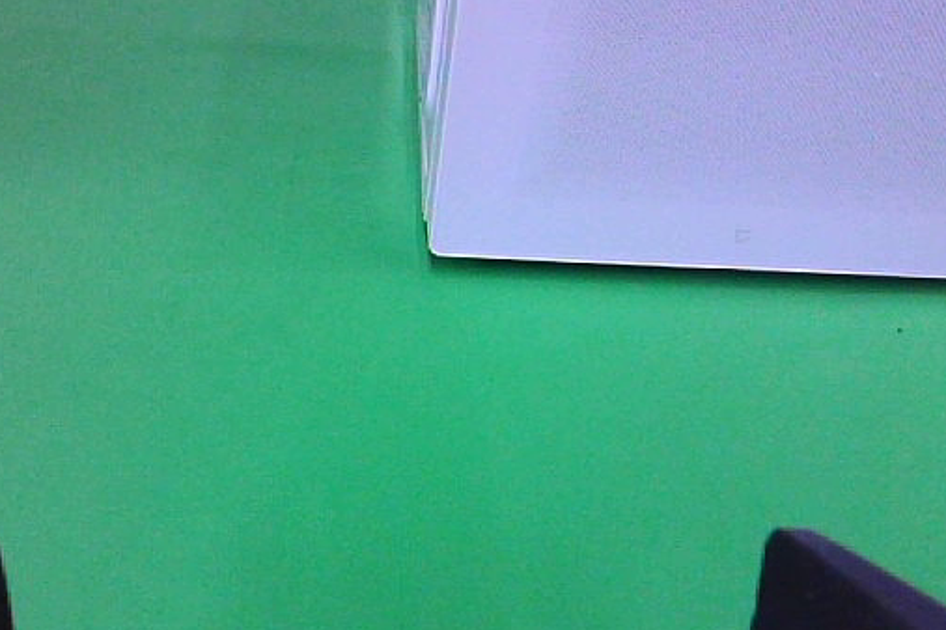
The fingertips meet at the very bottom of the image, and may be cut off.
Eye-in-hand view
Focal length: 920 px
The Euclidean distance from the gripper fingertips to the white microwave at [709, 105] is 404 millimeters.
